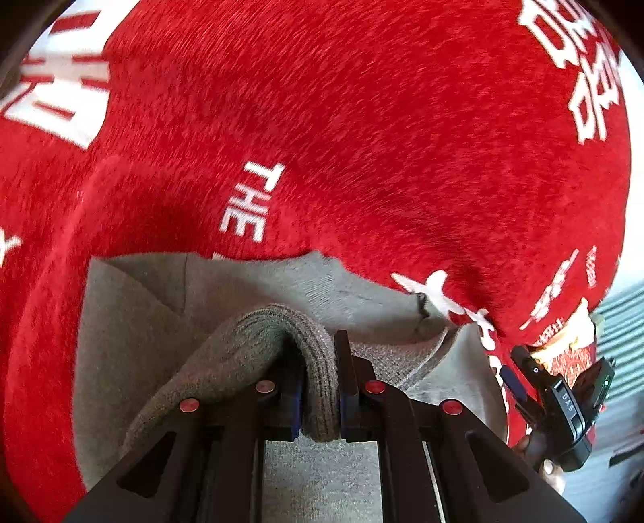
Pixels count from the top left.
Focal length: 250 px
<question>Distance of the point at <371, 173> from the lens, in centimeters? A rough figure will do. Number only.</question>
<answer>19</answer>
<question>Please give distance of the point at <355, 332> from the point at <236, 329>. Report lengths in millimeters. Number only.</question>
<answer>111</answer>
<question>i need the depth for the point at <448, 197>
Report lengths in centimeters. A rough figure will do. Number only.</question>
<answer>19</answer>
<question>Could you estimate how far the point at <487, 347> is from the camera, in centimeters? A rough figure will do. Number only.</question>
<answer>38</answer>
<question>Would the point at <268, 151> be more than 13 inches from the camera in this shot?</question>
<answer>Nope</answer>
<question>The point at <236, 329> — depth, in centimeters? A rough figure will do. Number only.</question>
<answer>10</answer>
